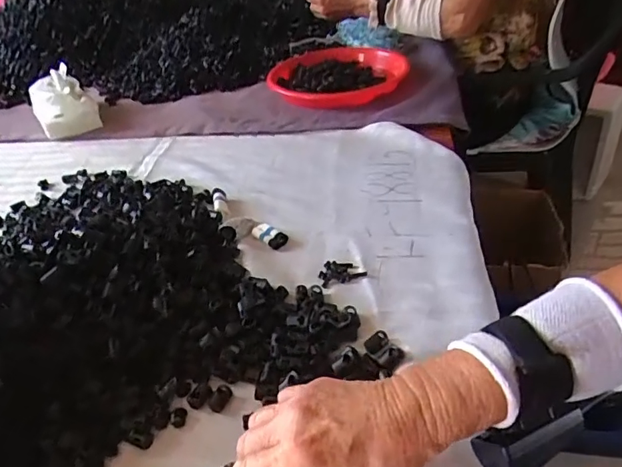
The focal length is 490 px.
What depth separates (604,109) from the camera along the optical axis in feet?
3.166

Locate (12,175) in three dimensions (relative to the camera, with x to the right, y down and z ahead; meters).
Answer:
(-0.440, -0.085, 0.719)

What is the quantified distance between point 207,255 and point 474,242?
0.266 meters

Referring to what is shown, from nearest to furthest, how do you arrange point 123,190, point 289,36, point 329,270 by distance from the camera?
point 329,270 → point 123,190 → point 289,36

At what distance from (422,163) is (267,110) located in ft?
0.917

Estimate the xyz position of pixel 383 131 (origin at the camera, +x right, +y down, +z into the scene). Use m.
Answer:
(0.095, -0.135, 0.642)

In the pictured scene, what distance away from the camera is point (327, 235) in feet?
1.723

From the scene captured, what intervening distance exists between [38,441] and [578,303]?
36.4 centimetres

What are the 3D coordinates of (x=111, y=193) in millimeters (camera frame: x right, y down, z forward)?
(-255, -52, 626)

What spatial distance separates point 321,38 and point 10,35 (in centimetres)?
66.6

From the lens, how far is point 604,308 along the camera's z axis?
0.286 metres

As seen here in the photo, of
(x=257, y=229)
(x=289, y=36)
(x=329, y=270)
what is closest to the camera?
(x=329, y=270)

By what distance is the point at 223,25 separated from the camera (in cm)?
90.5

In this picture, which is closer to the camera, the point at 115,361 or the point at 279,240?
the point at 115,361

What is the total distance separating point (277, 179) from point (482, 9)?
36.6cm

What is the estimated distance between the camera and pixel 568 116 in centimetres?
79.9

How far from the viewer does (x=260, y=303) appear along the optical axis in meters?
0.430

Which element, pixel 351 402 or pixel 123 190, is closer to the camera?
pixel 351 402

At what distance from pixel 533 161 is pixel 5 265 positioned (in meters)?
0.819

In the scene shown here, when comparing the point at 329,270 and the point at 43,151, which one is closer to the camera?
the point at 329,270

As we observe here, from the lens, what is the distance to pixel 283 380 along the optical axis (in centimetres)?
38.0

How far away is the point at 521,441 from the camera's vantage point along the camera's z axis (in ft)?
0.984

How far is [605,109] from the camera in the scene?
3.165 ft
